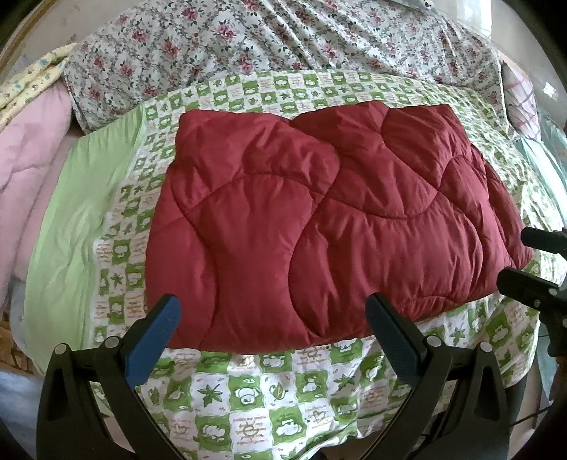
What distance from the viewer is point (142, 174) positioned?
396mm

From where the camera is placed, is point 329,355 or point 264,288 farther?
point 329,355

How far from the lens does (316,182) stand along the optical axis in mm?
202

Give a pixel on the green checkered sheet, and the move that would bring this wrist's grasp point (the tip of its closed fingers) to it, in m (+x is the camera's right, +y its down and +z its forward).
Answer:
(248, 389), offset (-0.027, 0.138, 0.062)

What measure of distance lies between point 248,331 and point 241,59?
0.60m

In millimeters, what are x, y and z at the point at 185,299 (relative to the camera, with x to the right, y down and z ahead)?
(-76, 59, 173)

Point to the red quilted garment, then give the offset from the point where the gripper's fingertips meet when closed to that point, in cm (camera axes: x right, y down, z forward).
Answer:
(319,219), offset (4.0, -4.5, 5.4)

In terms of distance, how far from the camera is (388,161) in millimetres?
197

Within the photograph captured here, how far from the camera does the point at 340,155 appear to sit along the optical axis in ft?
0.72

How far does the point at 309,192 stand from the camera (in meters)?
0.20

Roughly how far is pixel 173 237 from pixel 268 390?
0.20 meters

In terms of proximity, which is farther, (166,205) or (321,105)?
(321,105)

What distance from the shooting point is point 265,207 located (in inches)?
7.66

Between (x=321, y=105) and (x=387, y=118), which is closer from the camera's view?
(x=387, y=118)

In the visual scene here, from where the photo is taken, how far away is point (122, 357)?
0.163 feet

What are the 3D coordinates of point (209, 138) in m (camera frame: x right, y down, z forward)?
(-0.075, -0.109, 0.232)

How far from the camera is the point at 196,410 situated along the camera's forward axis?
16.0 centimetres

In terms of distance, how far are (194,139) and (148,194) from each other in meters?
0.19

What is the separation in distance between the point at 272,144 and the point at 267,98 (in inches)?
13.33
